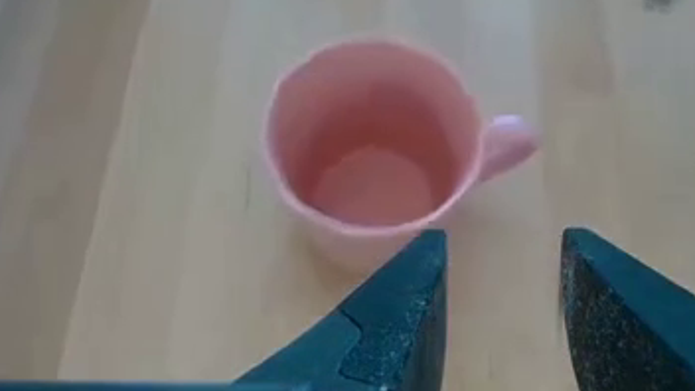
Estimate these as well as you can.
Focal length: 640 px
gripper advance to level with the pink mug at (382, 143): 233 millimeters
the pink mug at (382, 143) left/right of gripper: left
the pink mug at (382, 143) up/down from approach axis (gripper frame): 66 millimeters down
